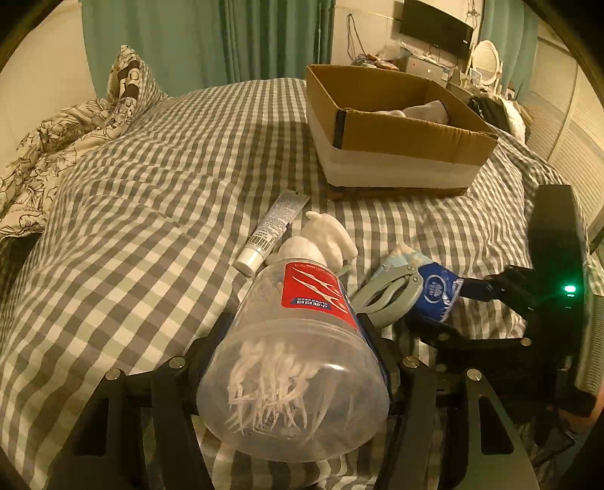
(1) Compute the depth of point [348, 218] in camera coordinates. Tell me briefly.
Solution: The distance from the camera to point [348, 218] is 0.240 m.
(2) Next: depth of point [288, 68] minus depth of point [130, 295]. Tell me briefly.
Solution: The additional distance from the camera to point [288, 68], beyond point [130, 295], is 1.459 m.
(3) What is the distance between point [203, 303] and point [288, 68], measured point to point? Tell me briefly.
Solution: Straight-line distance, point [203, 303] to point [288, 68]: 2.248 m.
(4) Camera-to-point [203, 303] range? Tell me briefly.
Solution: Point [203, 303] is at a depth of 0.142 m.
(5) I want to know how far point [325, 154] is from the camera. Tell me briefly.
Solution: The distance from the camera to point [325, 154] is 0.227 m.
